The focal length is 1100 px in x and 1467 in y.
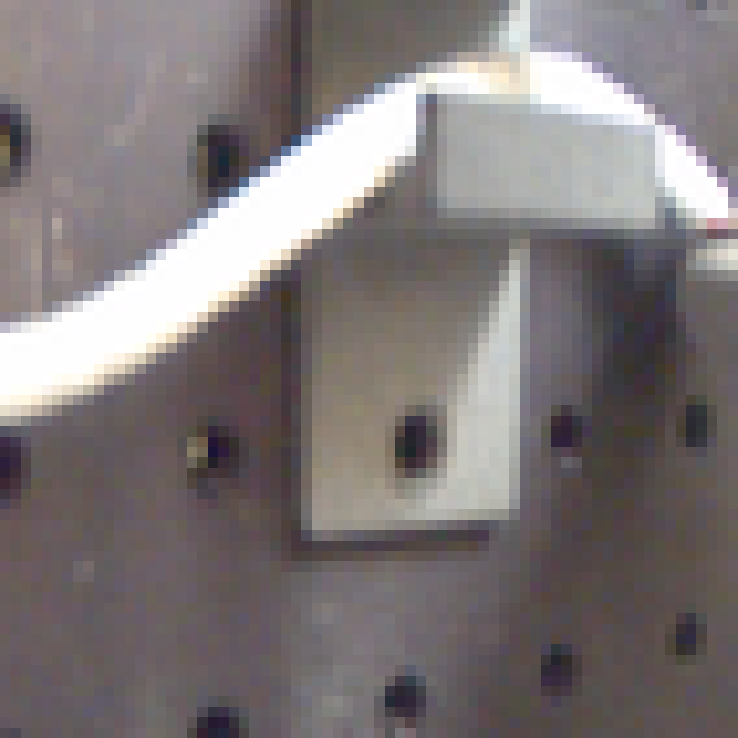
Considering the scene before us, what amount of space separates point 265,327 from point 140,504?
0.02 metres

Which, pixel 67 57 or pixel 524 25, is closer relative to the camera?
pixel 67 57

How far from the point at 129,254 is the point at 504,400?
4.9 centimetres

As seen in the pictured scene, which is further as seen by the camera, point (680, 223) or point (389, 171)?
point (680, 223)

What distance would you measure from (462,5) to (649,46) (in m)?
0.04

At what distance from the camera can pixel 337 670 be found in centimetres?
13.2

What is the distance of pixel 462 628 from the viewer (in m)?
0.14

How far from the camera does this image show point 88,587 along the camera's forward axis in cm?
11.6

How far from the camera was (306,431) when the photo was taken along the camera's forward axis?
12.4 centimetres

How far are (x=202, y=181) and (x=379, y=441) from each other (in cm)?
3.1

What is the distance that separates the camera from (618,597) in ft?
0.50

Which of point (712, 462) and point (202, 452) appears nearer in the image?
point (202, 452)

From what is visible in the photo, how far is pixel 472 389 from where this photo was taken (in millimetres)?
134

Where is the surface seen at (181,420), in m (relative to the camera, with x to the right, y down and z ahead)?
(-0.021, 0.004, 0.120)

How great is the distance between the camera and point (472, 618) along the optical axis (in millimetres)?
141

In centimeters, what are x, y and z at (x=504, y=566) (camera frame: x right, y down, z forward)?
(1.8, 2.0, 14.3)

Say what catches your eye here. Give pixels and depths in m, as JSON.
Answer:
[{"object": "grey clip", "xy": [462, 98], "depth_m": 0.102}]

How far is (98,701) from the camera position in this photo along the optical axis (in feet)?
0.38
